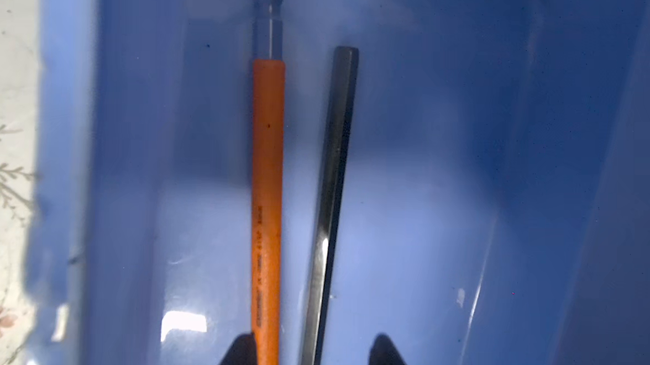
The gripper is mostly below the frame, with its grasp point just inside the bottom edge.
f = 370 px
### Need the left-right offset of the steel hex key located at (329, 223) wrt the fingertips.
7 mm to the right

### Where is the orange hex key located at (268, 195) left-right relative to the gripper fingers, and how far?
14 mm to the left

### Tell me how far into the scene the orange hex key located at (268, 195) sits, measured from the camera.
127 mm

### How far off is the steel hex key located at (329, 223) from whoever took this picture?
141 mm

